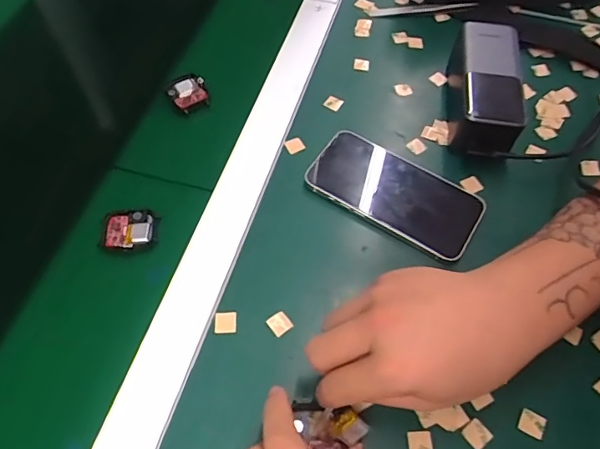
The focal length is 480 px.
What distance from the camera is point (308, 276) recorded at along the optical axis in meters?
0.452

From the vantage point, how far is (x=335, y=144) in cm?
43.8

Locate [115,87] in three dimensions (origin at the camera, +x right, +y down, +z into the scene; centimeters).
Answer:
(-34.5, -25.8, 90.1)

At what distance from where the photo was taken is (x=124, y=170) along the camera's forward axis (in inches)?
17.00

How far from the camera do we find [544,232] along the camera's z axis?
324mm

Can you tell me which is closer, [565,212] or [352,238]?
[565,212]

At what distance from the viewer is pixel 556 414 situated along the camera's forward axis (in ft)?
1.100

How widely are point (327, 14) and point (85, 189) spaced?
69.7cm

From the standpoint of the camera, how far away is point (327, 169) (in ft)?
1.388

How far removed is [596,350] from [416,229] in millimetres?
158

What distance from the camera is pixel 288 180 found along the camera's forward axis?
1.412ft

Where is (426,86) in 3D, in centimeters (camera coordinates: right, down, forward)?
(13.1, -14.3, 49.9)

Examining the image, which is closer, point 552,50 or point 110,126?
point 552,50

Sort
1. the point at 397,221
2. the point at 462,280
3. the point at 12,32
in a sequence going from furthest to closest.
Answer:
the point at 12,32 > the point at 397,221 > the point at 462,280

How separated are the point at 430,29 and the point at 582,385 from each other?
1.295ft

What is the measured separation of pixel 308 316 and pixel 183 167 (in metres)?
0.183

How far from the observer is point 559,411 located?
0.337m

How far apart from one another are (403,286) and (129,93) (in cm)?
79.0

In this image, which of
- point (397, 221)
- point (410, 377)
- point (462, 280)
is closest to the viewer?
point (410, 377)

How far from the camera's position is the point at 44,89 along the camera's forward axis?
0.889 meters

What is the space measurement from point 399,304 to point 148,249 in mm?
215

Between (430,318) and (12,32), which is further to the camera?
(12,32)

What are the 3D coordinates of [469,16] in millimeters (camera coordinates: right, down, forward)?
(195, -240, 554)
